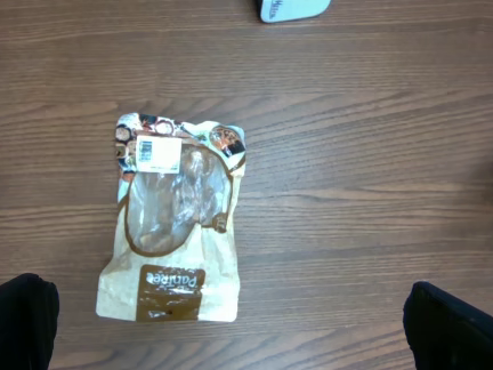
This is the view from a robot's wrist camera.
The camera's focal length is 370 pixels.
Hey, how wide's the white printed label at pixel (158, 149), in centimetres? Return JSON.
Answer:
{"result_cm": 4.8}
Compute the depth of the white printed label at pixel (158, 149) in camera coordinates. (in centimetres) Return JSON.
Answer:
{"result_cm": 41.0}
